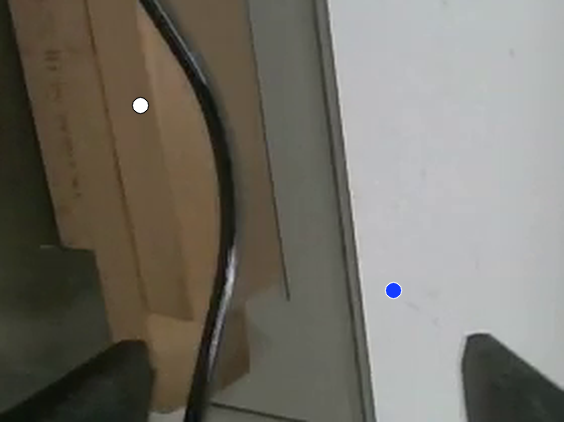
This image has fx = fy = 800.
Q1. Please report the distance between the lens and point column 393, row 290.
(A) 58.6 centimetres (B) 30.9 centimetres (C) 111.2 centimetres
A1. B

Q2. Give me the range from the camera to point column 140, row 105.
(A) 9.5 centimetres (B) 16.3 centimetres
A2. B

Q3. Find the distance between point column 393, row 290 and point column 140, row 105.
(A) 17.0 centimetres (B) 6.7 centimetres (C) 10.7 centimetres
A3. A

